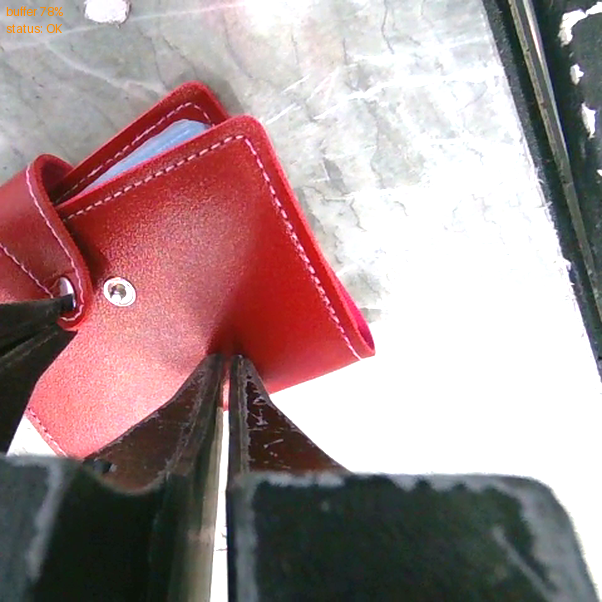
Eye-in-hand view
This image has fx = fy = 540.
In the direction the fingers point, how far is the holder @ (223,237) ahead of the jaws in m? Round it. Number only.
0.01
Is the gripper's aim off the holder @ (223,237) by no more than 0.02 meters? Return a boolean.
False
